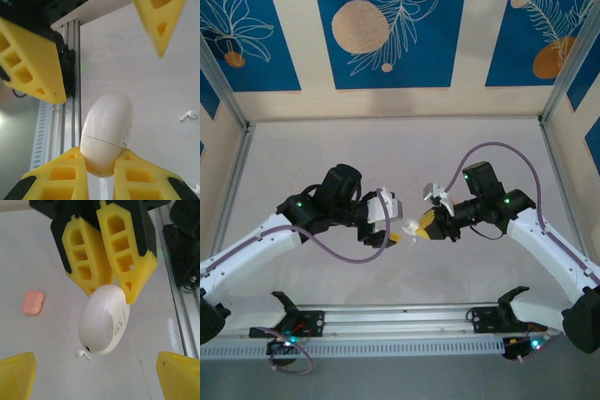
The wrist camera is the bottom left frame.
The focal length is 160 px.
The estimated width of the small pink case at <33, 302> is 4 centimeters.
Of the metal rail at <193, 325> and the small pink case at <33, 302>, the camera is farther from the small pink case.
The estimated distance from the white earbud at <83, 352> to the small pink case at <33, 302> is 16 centimeters.
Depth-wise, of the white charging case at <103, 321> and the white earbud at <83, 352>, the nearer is the white charging case.
